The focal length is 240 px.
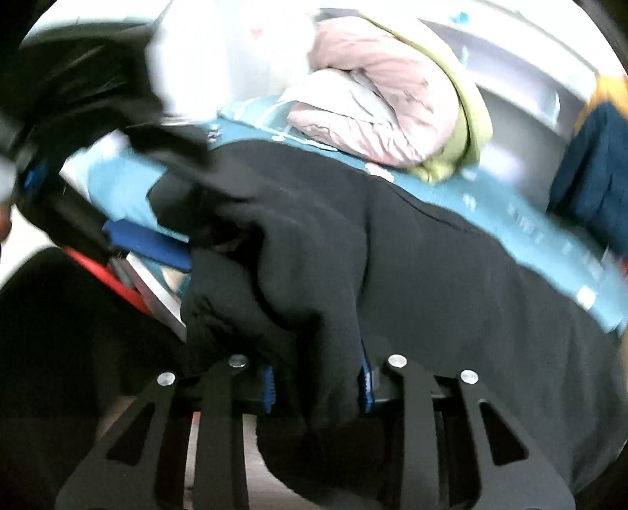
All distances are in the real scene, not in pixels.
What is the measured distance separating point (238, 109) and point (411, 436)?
93.6 centimetres

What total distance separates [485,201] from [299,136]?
0.598m

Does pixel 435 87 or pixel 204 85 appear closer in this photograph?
pixel 435 87

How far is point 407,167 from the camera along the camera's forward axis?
54.6 centimetres

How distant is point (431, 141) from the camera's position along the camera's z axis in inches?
18.96

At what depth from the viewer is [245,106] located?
0.723 m

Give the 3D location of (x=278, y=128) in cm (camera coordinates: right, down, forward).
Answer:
(-10.5, -40.6, 68.9)

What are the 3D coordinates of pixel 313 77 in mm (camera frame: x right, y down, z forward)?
(6, -545, 594)

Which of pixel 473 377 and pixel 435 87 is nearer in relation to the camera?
pixel 473 377

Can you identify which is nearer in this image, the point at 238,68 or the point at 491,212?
the point at 491,212

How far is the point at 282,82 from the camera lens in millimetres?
957

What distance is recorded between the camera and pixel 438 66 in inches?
16.43

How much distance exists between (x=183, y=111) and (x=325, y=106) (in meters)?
0.551

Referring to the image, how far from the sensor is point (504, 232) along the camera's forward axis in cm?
47.2

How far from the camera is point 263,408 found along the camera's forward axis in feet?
0.209

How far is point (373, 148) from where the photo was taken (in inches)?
21.86

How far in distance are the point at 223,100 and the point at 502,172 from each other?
1.309m

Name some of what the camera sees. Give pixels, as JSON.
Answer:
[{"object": "black garment", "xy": [451, 274]}]
